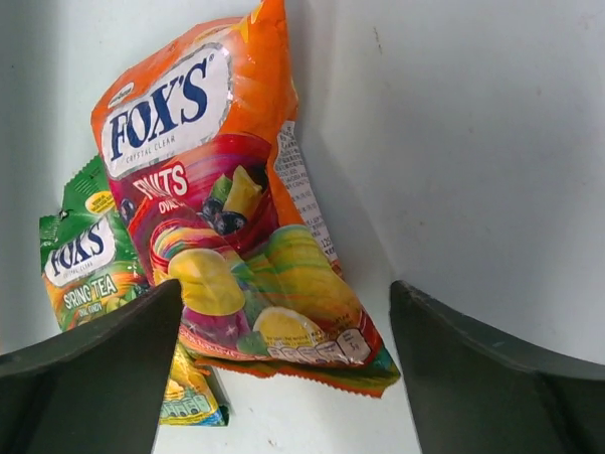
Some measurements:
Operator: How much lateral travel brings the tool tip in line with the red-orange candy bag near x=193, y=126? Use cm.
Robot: 3.1 to the left
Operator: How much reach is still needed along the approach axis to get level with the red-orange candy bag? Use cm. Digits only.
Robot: 3.3
